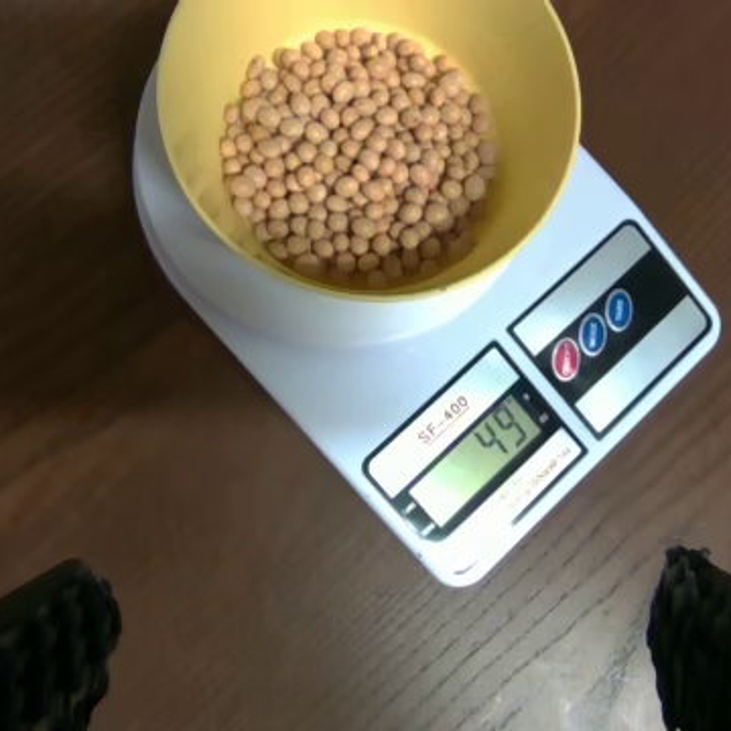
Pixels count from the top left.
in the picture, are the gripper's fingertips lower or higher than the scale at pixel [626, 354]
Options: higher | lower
lower
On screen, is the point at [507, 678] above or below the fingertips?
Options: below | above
below
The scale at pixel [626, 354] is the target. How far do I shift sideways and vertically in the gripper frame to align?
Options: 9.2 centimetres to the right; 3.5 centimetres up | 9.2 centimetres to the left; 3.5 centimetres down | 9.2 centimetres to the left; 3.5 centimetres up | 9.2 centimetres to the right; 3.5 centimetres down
9.2 centimetres to the right; 3.5 centimetres down
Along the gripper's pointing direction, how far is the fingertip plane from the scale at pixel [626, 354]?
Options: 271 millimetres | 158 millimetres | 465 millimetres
158 millimetres
